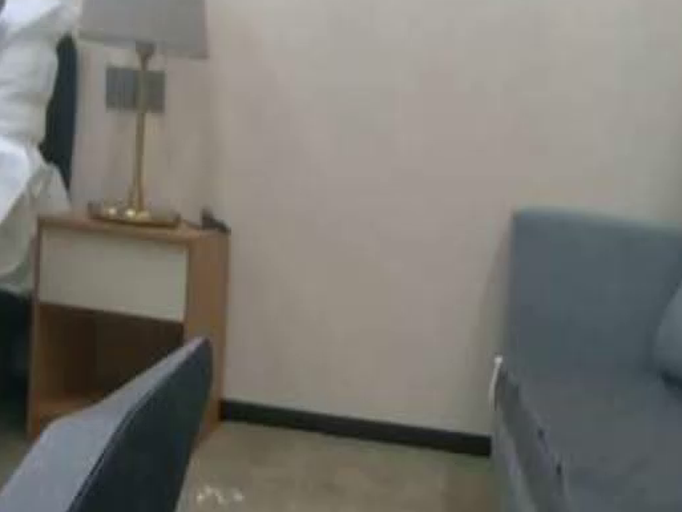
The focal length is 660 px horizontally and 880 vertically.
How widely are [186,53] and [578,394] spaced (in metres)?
1.145

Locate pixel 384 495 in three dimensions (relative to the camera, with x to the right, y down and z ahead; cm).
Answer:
(11.3, 45.3, 164.3)

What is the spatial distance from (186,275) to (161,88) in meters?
0.543

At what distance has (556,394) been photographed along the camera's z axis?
126.1cm

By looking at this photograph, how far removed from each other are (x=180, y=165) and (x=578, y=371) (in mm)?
1221

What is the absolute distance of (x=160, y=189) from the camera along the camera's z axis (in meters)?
2.018

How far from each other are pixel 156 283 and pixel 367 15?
815mm

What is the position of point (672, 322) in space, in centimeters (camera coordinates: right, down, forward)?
(81.6, 12.3, 152.4)

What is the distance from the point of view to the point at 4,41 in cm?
184.5

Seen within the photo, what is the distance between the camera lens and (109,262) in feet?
5.554

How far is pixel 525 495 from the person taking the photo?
3.361 feet

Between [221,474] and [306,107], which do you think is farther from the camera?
[306,107]

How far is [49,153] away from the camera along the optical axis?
197.8 centimetres

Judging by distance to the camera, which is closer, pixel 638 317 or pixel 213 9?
pixel 638 317

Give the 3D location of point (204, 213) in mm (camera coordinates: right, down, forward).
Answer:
(-398, -94, 2006)

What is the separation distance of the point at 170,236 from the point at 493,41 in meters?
0.977

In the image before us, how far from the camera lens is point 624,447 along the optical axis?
3.289ft

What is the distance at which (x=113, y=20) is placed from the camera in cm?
164.7

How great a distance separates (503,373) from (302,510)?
0.522 metres

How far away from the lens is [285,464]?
176.7cm
